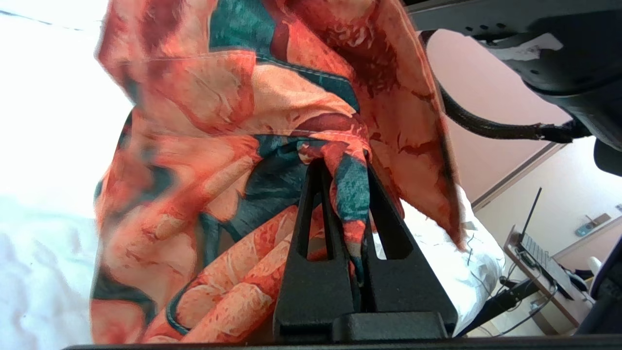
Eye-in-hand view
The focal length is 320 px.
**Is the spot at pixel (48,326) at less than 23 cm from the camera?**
no

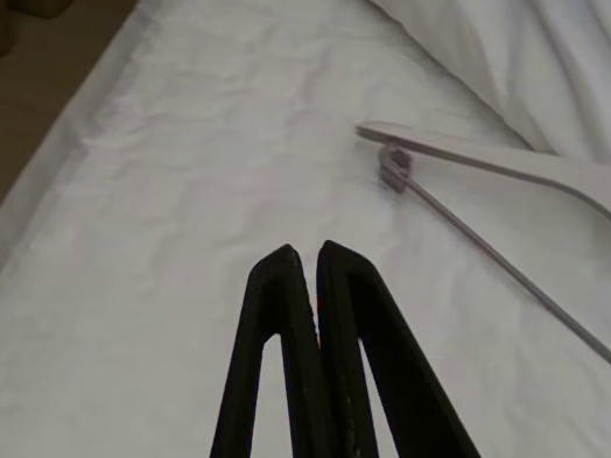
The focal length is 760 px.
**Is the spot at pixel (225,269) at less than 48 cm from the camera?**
no

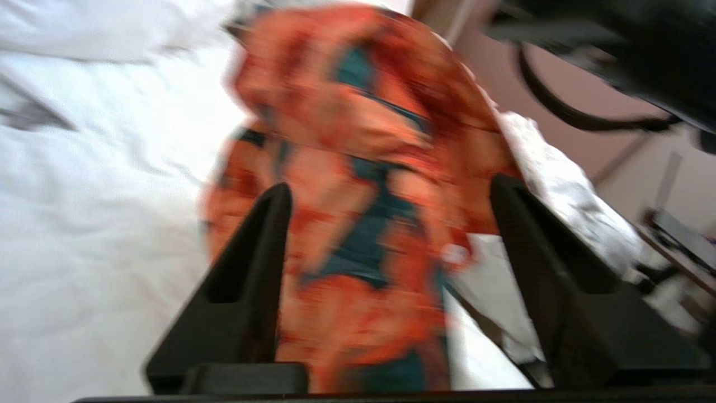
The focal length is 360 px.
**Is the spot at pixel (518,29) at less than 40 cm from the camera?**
yes

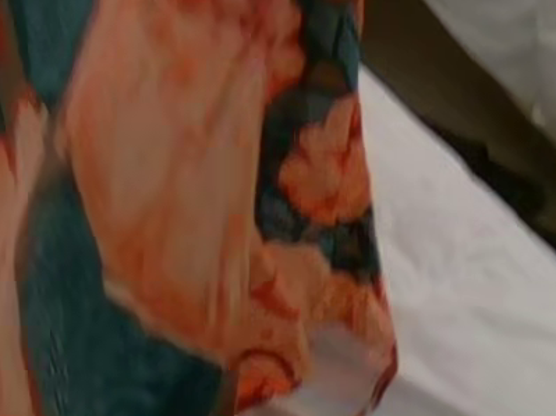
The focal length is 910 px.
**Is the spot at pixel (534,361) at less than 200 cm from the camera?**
yes

